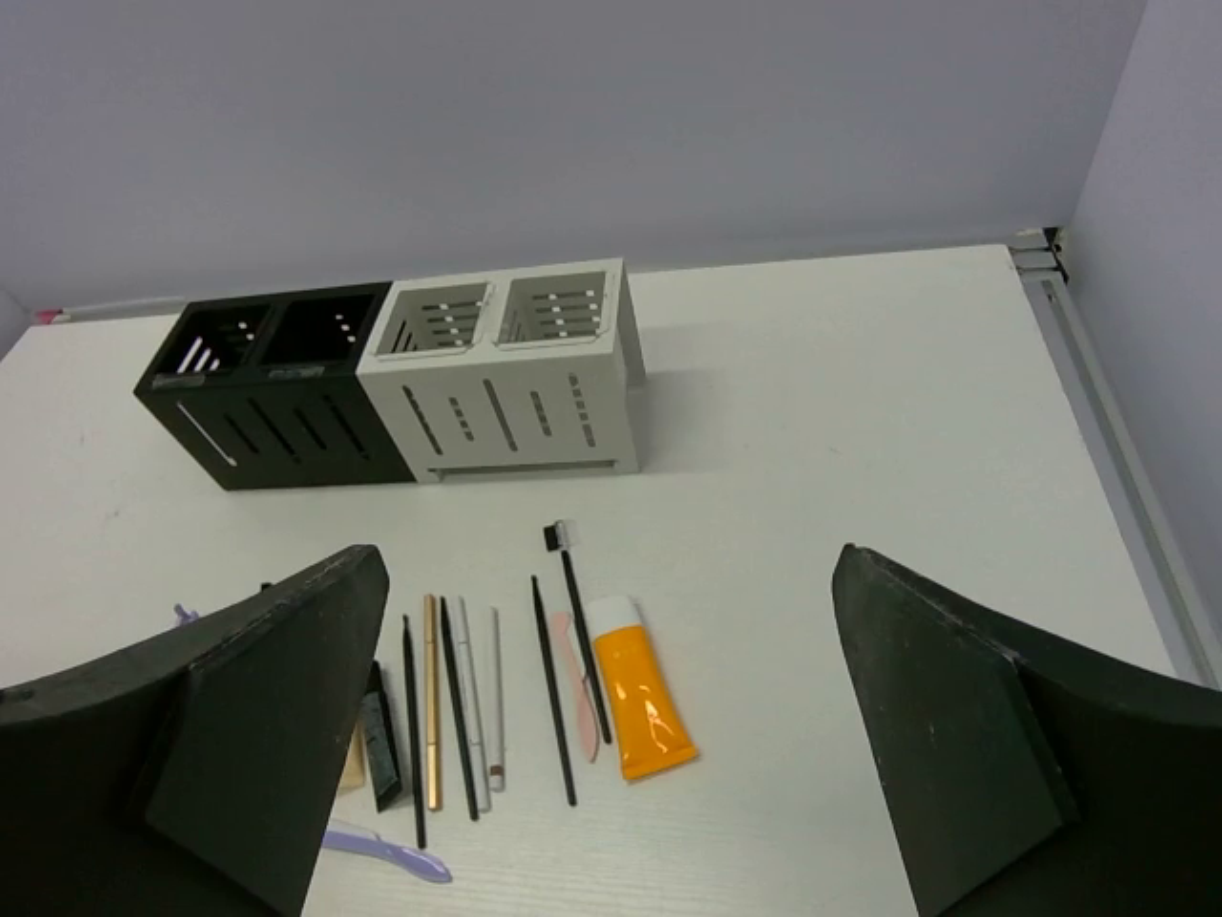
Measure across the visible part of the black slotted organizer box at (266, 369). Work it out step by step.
Physical span ≈ 16.0 cm
Endpoints: (259, 297), (279, 487)
Span in pixels = √((279 - 259)² + (487 - 297)²) = 191 px
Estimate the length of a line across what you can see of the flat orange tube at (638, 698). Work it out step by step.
Physical span ≈ 11.3 cm
Endpoints: (605, 600), (662, 770)
Span in pixels = √((662 - 605)² + (770 - 600)²) = 179 px
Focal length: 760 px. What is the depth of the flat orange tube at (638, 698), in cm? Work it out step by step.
Distance = focal length × physical span / span in pixels = 760 × 11.3 / 179 = 48.0 cm
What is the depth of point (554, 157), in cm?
71.0
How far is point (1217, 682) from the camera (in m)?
0.43
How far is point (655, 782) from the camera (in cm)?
44.5
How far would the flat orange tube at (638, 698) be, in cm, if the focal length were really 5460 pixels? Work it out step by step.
Distance = focal length × physical span / span in pixels = 5460 × 11.3 / 179 = 344.7 cm
